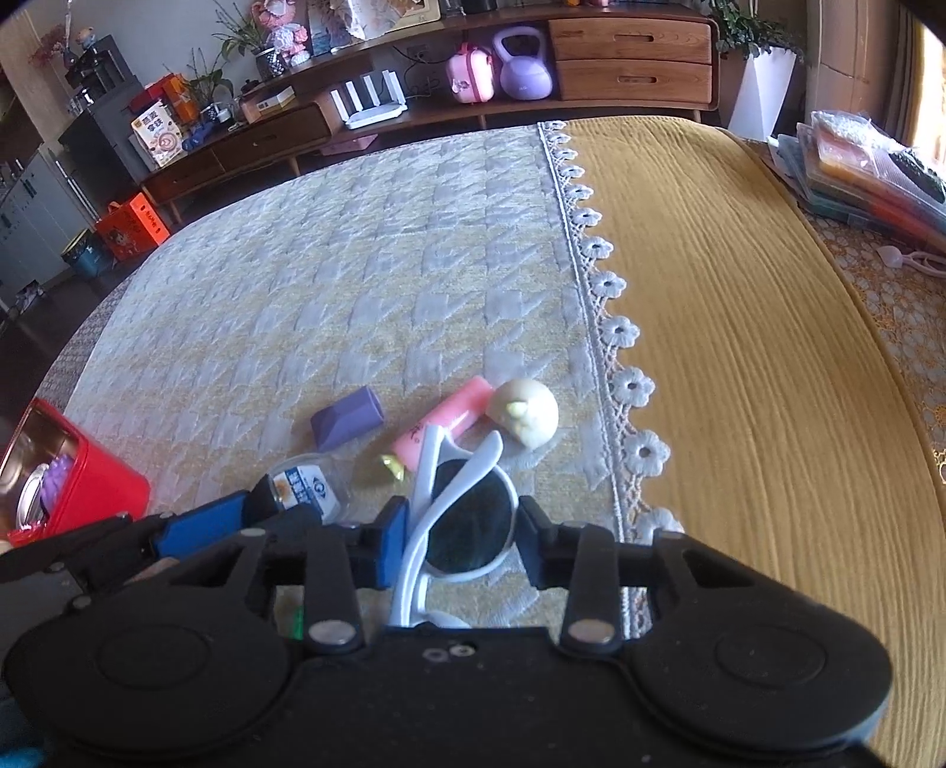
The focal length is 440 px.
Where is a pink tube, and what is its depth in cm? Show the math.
Location: (465, 406)
Edge pixels: (389, 469), (490, 386)
Size in the image = √((490 - 389)² + (469 - 386)²) = 131 px
True size ≈ 5.8 cm
Distance = focal length × true size / size in the image = 440 × 5.8 / 131 = 19.5 cm
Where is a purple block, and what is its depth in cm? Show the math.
Location: (356, 414)
Edge pixels: (335, 402), (354, 438)
Size in the image = √((354 - 335)² + (438 - 402)²) = 41 px
True size ≈ 2.0 cm
Distance = focal length × true size / size in the image = 440 × 2.0 / 41 = 21.5 cm
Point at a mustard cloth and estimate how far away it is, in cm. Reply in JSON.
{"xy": [799, 468], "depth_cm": 15.3}
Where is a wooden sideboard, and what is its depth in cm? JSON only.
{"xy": [628, 54], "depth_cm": 93.5}
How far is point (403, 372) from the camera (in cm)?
23.3
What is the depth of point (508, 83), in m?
1.135
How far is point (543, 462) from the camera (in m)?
0.187
